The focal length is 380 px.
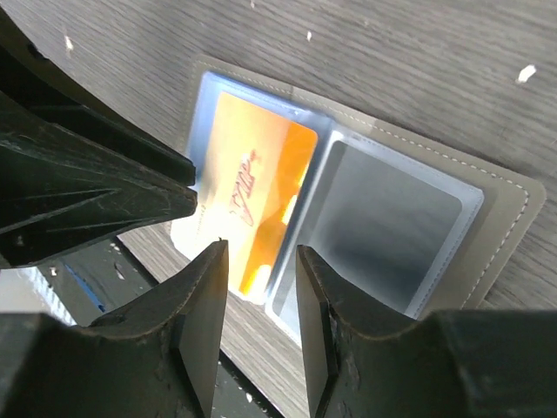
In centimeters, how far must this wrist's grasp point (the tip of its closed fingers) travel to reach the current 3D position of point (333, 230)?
3.3

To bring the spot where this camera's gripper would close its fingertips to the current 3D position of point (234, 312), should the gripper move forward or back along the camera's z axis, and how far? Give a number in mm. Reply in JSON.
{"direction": "forward", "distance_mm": 60}

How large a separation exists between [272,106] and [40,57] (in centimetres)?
9.1

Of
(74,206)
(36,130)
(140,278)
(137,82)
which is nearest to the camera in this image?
(36,130)

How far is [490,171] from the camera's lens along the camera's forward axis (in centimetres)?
12.8

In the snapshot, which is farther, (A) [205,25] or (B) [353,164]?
(A) [205,25]

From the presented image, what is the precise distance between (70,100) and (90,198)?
3.8cm

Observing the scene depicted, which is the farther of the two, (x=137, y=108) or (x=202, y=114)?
(x=137, y=108)

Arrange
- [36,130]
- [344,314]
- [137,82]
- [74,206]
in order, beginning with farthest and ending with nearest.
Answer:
[137,82] → [74,206] → [36,130] → [344,314]

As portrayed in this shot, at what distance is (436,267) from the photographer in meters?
0.141

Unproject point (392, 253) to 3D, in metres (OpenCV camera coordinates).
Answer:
(0.044, 0.017, 0.146)

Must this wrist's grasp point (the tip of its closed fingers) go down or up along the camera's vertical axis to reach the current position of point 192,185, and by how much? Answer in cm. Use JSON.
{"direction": "up", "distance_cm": 2.9}

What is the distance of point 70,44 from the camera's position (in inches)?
10.24

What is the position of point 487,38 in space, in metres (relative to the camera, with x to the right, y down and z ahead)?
(0.067, -0.055, 0.123)

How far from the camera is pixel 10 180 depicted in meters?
0.132

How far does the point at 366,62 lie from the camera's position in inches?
5.74

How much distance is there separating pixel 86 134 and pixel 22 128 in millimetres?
36

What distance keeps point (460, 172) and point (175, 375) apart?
0.112 meters

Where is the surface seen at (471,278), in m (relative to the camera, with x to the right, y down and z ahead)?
(0.069, 0.025, 0.136)

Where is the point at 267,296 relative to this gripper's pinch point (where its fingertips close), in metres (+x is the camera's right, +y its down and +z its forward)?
(0.003, 0.024, 0.031)

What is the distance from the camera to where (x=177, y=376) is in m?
0.070

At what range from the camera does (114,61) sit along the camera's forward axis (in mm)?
235

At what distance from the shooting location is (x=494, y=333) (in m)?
0.034

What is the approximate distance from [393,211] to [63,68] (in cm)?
26.1

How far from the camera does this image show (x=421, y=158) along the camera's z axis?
0.135 meters

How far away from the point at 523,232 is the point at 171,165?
14.1cm

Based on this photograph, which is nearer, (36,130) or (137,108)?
(36,130)
